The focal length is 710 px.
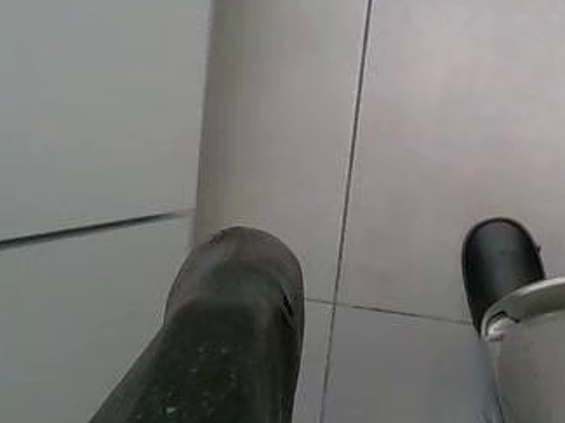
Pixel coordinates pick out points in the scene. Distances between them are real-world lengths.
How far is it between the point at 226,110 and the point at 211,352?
0.60m

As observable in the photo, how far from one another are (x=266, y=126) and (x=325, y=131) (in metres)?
0.05

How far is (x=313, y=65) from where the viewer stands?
64.3cm

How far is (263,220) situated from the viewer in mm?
659

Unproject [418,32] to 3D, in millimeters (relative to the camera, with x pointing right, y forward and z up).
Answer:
(120, 620, 158)

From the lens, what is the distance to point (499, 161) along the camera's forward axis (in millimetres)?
609

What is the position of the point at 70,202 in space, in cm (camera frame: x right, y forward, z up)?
(-12.4, 44.6, 0.5)

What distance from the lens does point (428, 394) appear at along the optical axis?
64.2cm

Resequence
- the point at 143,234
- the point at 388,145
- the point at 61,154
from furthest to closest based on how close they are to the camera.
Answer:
1. the point at 388,145
2. the point at 143,234
3. the point at 61,154

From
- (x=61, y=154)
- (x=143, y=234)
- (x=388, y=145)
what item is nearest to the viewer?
(x=61, y=154)

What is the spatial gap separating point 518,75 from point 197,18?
0.898 ft

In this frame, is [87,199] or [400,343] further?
[400,343]

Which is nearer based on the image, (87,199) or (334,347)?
(87,199)

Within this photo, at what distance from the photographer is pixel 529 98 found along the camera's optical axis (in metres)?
0.60

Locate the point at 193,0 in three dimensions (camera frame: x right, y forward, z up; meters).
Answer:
(-0.066, 0.564, 0.161)

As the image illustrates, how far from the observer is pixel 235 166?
66.4 cm

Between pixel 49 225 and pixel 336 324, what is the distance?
30.4 cm

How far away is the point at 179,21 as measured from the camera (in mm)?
546

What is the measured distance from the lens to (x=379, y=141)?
63.3 cm

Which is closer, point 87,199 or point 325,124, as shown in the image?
point 87,199

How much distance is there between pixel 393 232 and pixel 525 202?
0.12 m

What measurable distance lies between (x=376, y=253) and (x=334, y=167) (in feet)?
0.28

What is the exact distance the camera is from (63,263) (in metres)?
0.45
